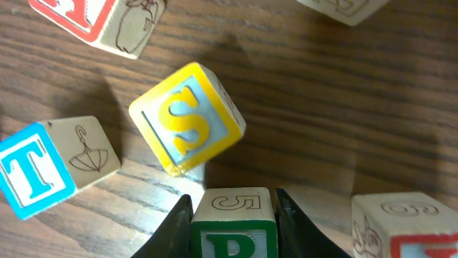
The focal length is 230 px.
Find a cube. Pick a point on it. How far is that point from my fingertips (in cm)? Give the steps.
Where the fingertips would meet: at (226, 213), depth ≈ 9.5 cm
Cube: at (58, 156), depth ≈ 8.5 cm
Ahead = object depth - fingertip depth = 8.5 - 9.5 = -1.0 cm
Right of the fingertips ≈ -6.2 cm
Down from the fingertips ≈ -2.4 cm
Total distance = √(ahead² + right² + down²) = √((-1.0)² + (-6.2)² + (-2.4)²) = 6.7 cm
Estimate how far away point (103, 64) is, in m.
0.110
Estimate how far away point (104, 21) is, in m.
0.077
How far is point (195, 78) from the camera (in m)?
0.076
